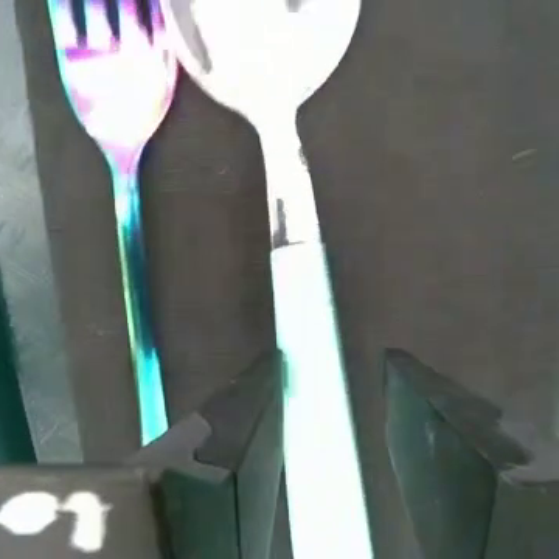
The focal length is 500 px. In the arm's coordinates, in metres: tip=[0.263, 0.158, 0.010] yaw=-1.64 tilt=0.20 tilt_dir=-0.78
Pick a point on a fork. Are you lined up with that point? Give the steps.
Fork: pixel (118, 64)
Going straight down, the gripper lands at: (330, 357)
Offset right in the picture ≈ -0.045 m
Offset up in the picture ≈ 0.065 m
Picture right, in the arm's axes = (cos(yaw), sin(yaw)) = (cos(-1.64), sin(-1.64)) = (-0.069, -0.998)
Picture up, in the arm's axes = (-sin(yaw), cos(yaw)) = (0.998, -0.069)
Move = offset right × picture right + offset up × picture up = -0.045 × (-0.069, -0.998) + 0.065 × (0.998, -0.069) = (0.068, 0.040) m
Goal = tip + move = (0.263, 0.158) + (0.068, 0.040) = (0.331, 0.198) m
Length of the move = √(0.068² + 0.040²) = 0.079 m
Lined up (within 0.02 m)? 0.079 ≥ 0.02, so no
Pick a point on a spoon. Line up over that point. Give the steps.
Spoon: pixel (260, 47)
Going straight down, the gripper lands at: (330, 357)
Offset right in the picture ≈ -0.015 m
Offset up in the picture ≈ 0.068 m
Picture right, in the arm's axes = (cos(yaw), sin(yaw)) = (cos(-1.64), sin(-1.64)) = (-0.069, -0.998)
Picture up, in the arm's axes = (-sin(yaw), cos(yaw)) = (0.998, -0.069)
Move = offset right × picture right + offset up × picture up = -0.015 × (-0.069, -0.998) + 0.068 × (0.998, -0.069) = (0.069, 0.010) m
Goal = tip + move = (0.263, 0.158) + (0.069, 0.010) = (0.332, 0.168) m
Length of the move = √(0.069² + 0.010²) = 0.070 m
Lined up already (within 0.02 m)? 0.070 ≥ 0.02, so no
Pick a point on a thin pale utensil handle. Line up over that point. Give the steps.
Thin pale utensil handle: pixel (325, 489)
Going straight down, the gripper lands at: (330, 357)
Offset right in the picture ≈ -0.001 m
Offset up in the picture ≈ -0.033 m
Picture right, in the arm's axes = (cos(yaw), sin(yaw)) = (cos(-1.64), sin(-1.64)) = (-0.069, -0.998)
Picture up, in the arm's axes = (-sin(yaw), cos(yaw)) = (0.998, -0.069)
Move = offset right × picture right + offset up × picture up = -0.001 × (-0.069, -0.998) + (-0.033) × (0.998, -0.069) = (-0.033, 0.003) m
Goal = tip + move = (0.263, 0.158) + (-0.033, 0.003) = (0.230, 0.161) m
Length of the move = √((-0.033)² + 0.003²) = 0.033 m
Lined up already (within 0.02 m)? 0.033 ≥ 0.02, so no
